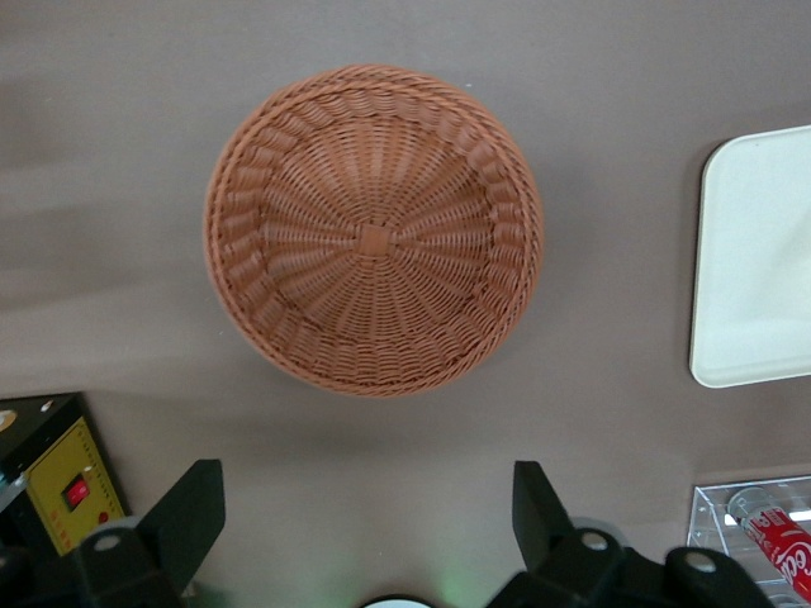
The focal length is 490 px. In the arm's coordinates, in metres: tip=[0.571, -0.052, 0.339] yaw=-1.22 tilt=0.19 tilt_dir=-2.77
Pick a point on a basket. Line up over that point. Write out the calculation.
Basket: pixel (375, 228)
Going straight down, the gripper lands at: (392, 245)
Error right in the picture ≈ -0.015 m
Error up in the picture ≈ 0.016 m
Picture right, in the arm's axes = (cos(yaw), sin(yaw)) = (cos(-1.22), sin(-1.22)) = (0.344, -0.939)
Picture up, in the arm's axes = (-sin(yaw), cos(yaw)) = (0.939, 0.344)
Move = error right × picture right + error up × picture up = -0.015 × (0.344, -0.939) + 0.016 × (0.939, 0.344) = (0.010, 0.020) m
New position = tip + move = (0.571, -0.052) + (0.010, 0.020) = (0.581, -0.032) m
Length of the move = √(0.010² + 0.020²) = 0.022 m
Lined up before the move (within 0.02 m)? 0.022 ≥ 0.02, so no
